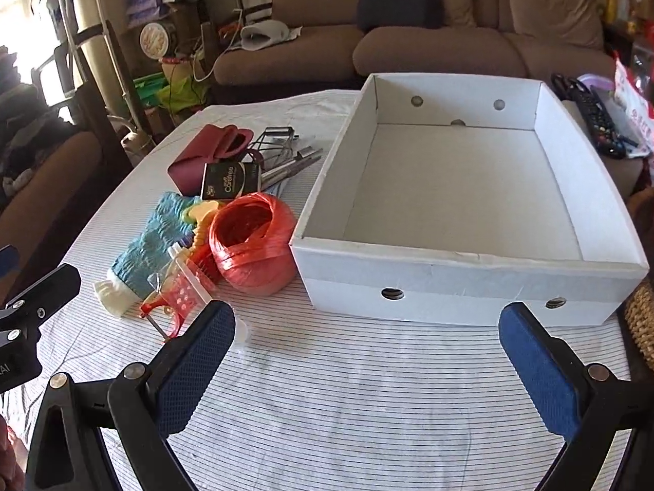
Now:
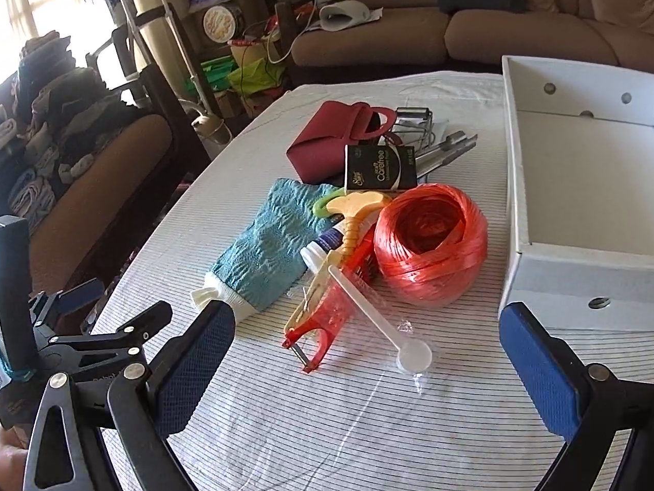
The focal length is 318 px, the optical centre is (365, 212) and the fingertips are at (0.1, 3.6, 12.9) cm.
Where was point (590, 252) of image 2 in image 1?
[364, 245]
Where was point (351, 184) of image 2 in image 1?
[205, 195]
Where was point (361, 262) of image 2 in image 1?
[205, 257]
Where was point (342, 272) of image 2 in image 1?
[186, 264]
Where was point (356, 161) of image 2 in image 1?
[211, 176]
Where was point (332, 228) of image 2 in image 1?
[191, 231]
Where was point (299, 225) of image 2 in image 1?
[174, 230]
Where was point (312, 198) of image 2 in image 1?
[185, 207]
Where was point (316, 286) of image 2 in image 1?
[169, 275]
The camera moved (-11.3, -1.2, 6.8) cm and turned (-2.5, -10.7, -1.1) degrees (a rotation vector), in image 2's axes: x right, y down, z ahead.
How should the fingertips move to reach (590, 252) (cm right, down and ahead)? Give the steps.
Same point in image 1: (364, 245)
Lens distortion: too large to triangulate
Depth ≈ 17.5 cm
Right of the camera ≈ 15.3 cm
Down from the camera ≈ 2.7 cm
From the fingertips = (right, down, depth) - fingertips = (15.3, 2.7, 17.5) - (0.1, 3.6, 12.9) = (15.2, -0.9, 4.6) cm
If I closed now, would that point be between the fingertips? no
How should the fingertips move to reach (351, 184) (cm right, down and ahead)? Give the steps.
Same point in image 1: (205, 195)
Lens distortion: too large to triangulate
Depth ≈ 31.8 cm
Right of the camera = (x - centre x) * depth / focal length = (351 - 365) * 31.8 / 318 = -1.4 cm
Down from the camera = (y - centre y) * depth / focal length = (184 - 212) * 31.8 / 318 = -2.8 cm
From the fingertips = (right, down, depth) - fingertips = (-1.4, -2.8, 31.8) - (0.1, 3.6, 12.9) = (-1.5, -6.4, 18.9) cm
If I closed now, would that point be between the fingertips? no
